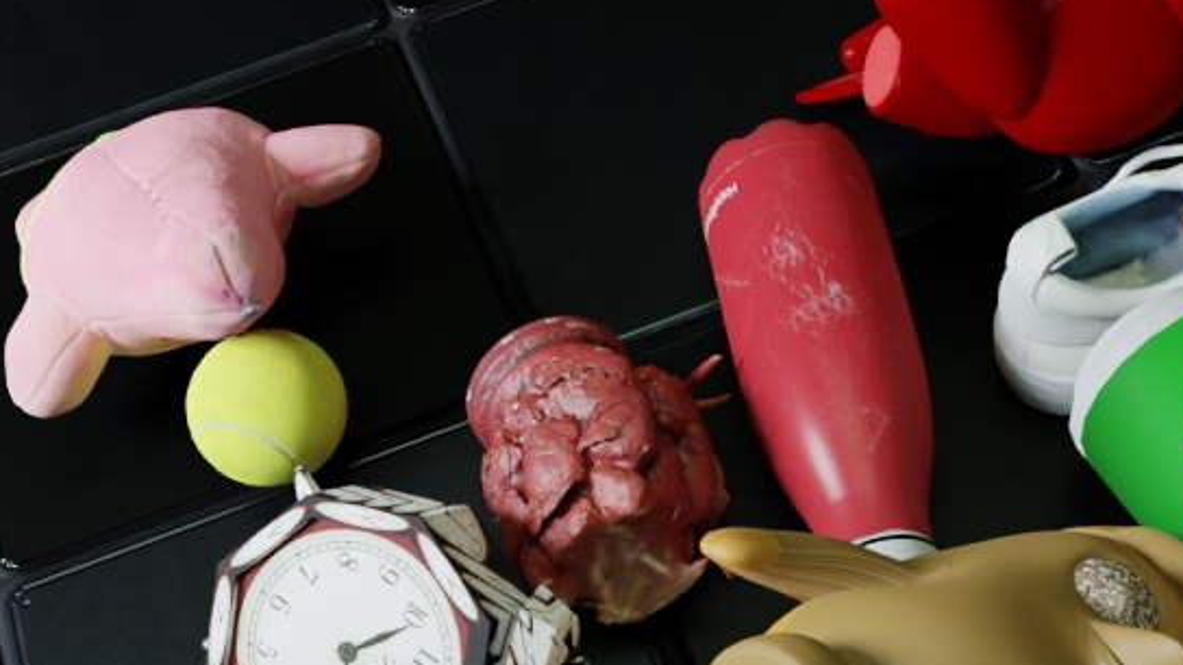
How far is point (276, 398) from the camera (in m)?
0.791
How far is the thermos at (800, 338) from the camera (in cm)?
78.3
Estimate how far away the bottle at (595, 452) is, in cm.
77.2
